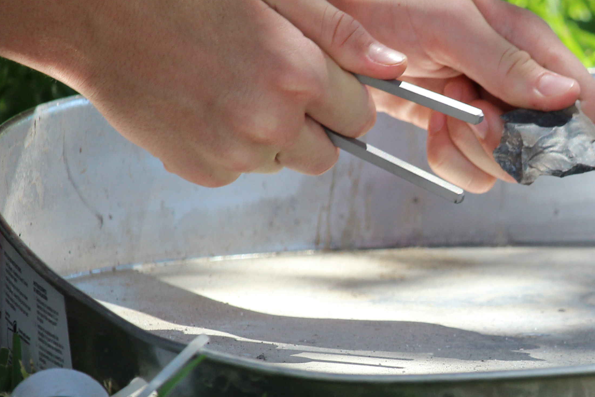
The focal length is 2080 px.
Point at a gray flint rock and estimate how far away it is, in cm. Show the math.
Location: (547, 144)
Endpoints: (492, 151), (593, 141)
Apparent size = √((593 − 492)² + (151 − 141)²) = 101 px
True size ≈ 5.8 cm
Distance = focal length × true size ÷ apparent size = 2080 × 5.8 ÷ 101 = 119.4 cm
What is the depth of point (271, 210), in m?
1.44
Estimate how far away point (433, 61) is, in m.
1.25
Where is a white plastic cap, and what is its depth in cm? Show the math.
Location: (59, 388)
Endpoints: (14, 390), (105, 390)
Apparent size = 105 − 14 = 91 px
True size ≈ 4.6 cm
Distance = focal length × true size ÷ apparent size = 2080 × 4.6 ÷ 91 = 105.1 cm
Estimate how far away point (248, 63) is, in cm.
111.4
